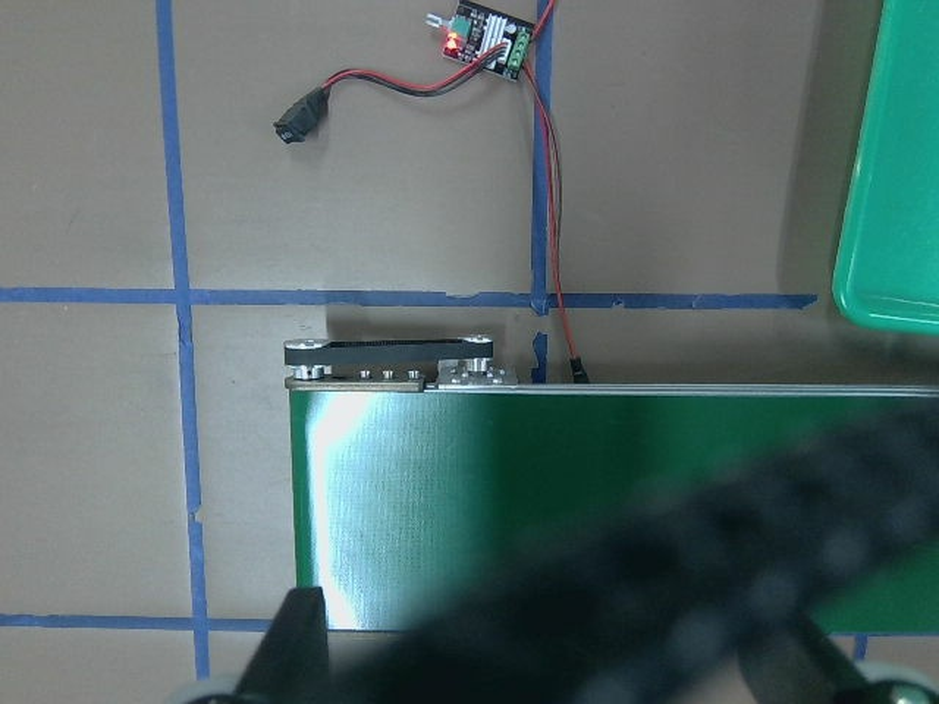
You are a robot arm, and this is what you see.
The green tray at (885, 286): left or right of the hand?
Right
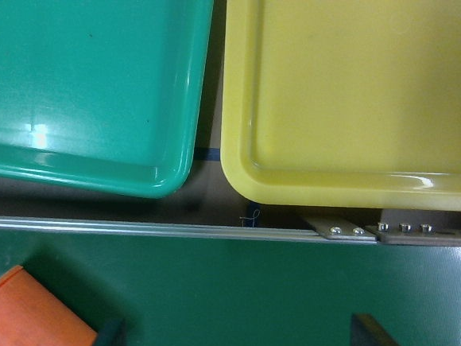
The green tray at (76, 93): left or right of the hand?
Left
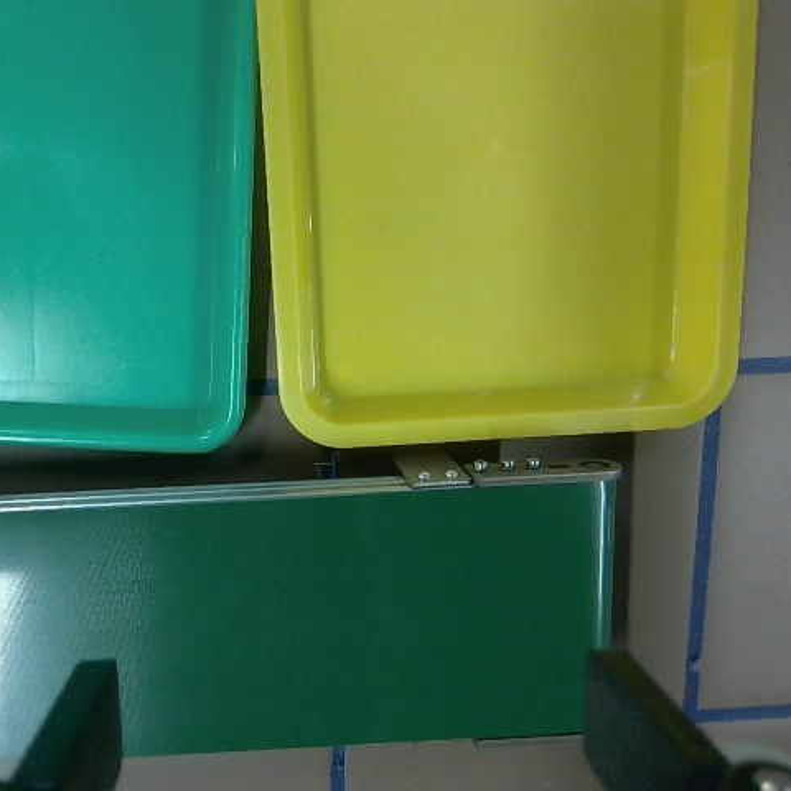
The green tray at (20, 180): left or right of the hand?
Left
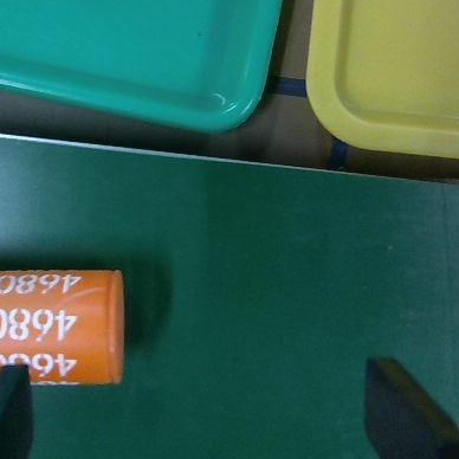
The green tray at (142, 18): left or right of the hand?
Left
